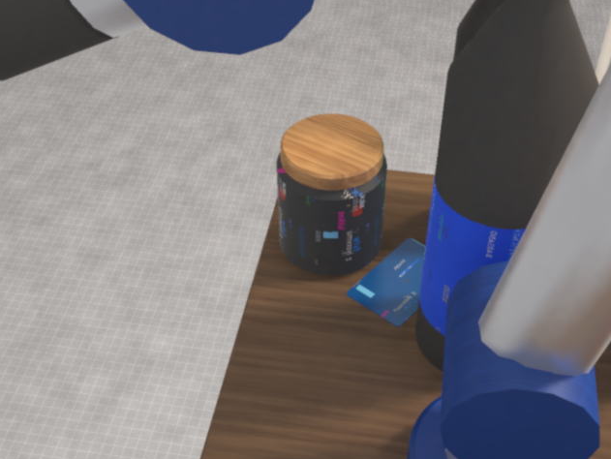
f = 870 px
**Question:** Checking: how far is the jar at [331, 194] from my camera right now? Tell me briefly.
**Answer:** Somewhere near 64.9 cm.

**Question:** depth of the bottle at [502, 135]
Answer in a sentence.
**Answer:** That's 48.3 cm.

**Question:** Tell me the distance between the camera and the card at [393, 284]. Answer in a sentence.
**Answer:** The depth is 70.6 cm.

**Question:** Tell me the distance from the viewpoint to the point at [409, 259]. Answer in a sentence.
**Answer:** It's about 72.6 cm away.

